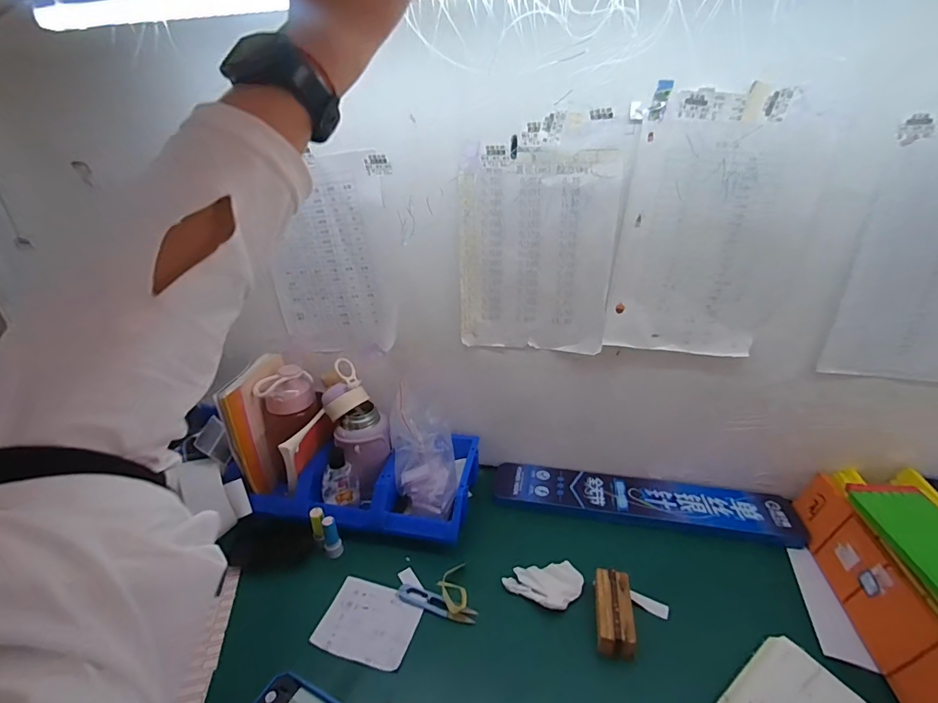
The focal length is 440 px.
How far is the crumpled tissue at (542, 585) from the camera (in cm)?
56.5
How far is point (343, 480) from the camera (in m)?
0.643
